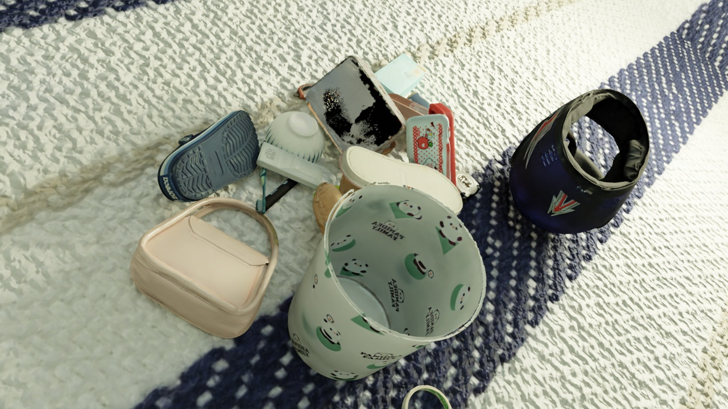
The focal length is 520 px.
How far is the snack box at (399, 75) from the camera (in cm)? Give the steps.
Edge pixels: (414, 61), (387, 92)
Physical size: about 9.7 cm
Apparent size = sqrt((414 - 387)^2 + (92 - 61)^2) = 41 px
Depth = focal length * physical size / apparent size = 520 * 9.7 / 41 = 123.0 cm
